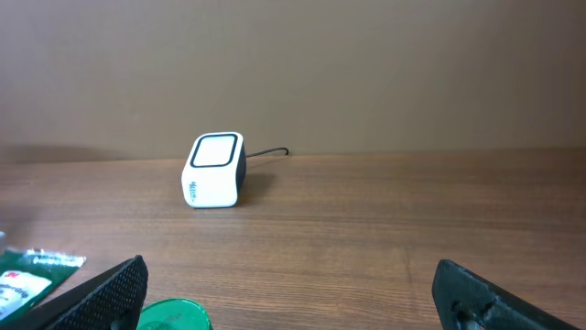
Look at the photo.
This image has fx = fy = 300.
Input: Towing the green packet near [35, 269] and the green-lidded jar near [174, 314] away from the lens together, is the green packet near [35, 269] the trailing one?
A: yes
B: no
Output: B
Input: Does the green packet near [35, 269] fall short of being as far from the camera as the green-lidded jar near [174, 314]?
A: yes
B: no
Output: B
Input: A horizontal scan of the image sees the green packet near [35, 269] before the green-lidded jar near [174, 314]. At which edge, left or right, does the scan finish?
A: left
B: right
Output: B
Input: If a strip of tape covers one side edge of the picture far enough to hide the green packet near [35, 269] but not the green-lidded jar near [174, 314], which edge is it on: right or left?
A: left
B: right
Output: A
